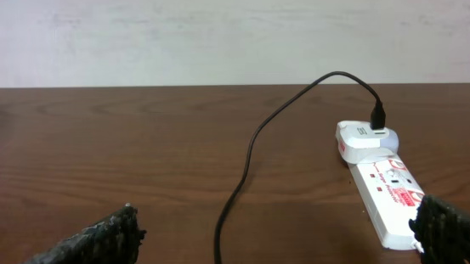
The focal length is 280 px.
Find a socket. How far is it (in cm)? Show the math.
Position in the image: (387, 191)
Endpoints: (368, 212), (420, 190)
Size in the image = sqrt((420 - 368)^2 + (212 - 190)^2) = 56 px
Real size ≈ 6.1 cm
Depth = focal length * real size / size in the image = 280 * 6.1 / 56 = 30.5 cm
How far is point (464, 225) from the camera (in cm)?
7.0
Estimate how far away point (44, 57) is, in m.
0.576
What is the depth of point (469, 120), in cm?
47.3
